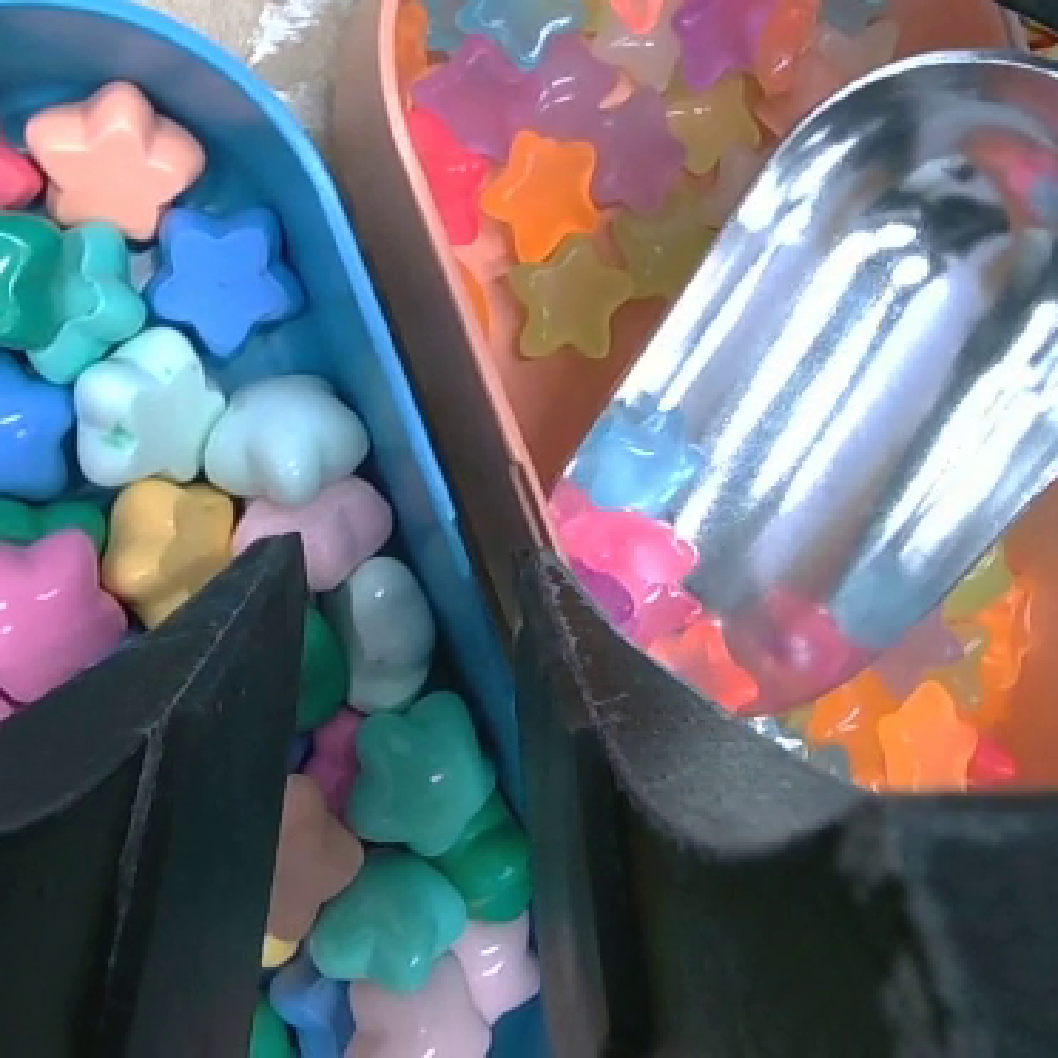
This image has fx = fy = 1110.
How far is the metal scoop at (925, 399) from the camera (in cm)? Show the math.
Real size ≈ 5.6 cm
Opposite edges: (731, 220), (1032, 498)
Apparent size = sqrt((1032 - 731)^2 + (498 - 220)^2) = 410 px
Depth = focal length * real size / apparent size = 1110 * 5.6 / 410 = 15.2 cm
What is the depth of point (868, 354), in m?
0.154
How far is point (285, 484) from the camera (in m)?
0.158
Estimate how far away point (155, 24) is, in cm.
13.3
